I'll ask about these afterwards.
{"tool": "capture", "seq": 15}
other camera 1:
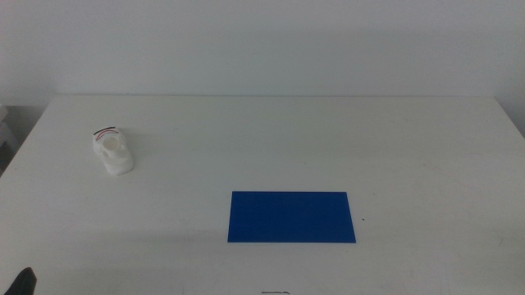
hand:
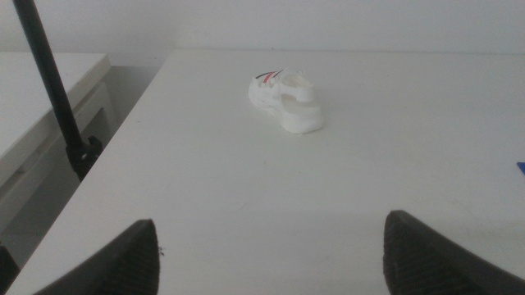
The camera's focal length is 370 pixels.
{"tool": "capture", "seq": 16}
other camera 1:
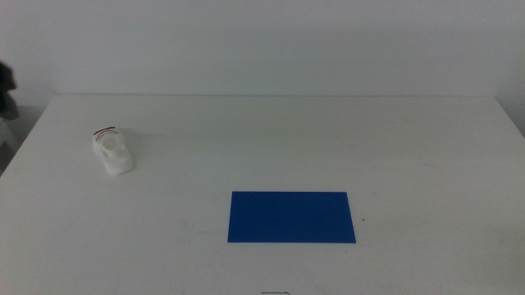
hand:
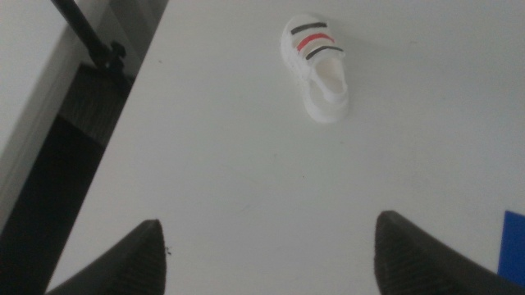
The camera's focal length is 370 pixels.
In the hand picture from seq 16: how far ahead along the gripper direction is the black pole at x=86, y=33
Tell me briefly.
Something like 33 centimeters.

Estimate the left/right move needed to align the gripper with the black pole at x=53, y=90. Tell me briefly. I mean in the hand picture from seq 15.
Just about 24 centimeters to the left.

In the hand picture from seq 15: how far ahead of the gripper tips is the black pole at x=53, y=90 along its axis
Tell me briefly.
That'd be 32 centimeters.

